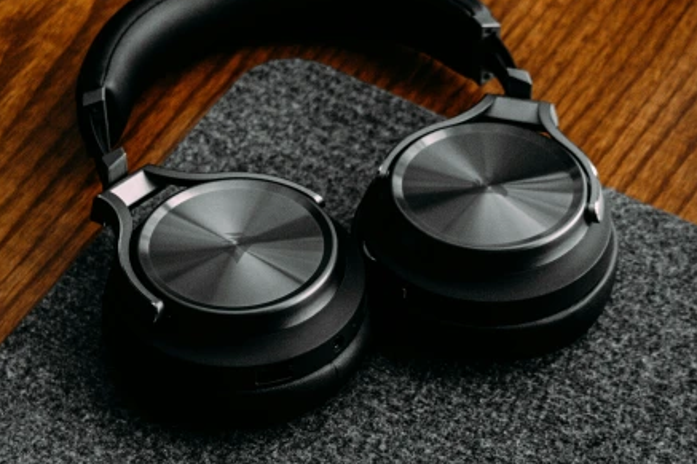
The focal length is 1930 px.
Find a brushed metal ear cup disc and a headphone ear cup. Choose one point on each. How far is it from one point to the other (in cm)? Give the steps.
Brushed metal ear cup disc: at (238, 246), depth: about 67.0 cm
Headphone ear cup: at (238, 303), depth: about 65.1 cm
Difference in the image plane: about 2.0 cm
Depth difference = 67.0 - 65.1 = 1.9 cm
Distance = sqrt(difference in the image plane^2 + depth difference^2) = sqrt(2.0^2 + 1.9^2) = 2.8 cm
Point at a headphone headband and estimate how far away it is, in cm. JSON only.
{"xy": [278, 15], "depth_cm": 79.1}
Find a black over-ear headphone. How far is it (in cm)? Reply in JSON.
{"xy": [278, 241], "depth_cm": 67.4}
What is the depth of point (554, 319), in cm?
68.1
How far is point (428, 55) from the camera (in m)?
0.808
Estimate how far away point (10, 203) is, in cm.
75.2
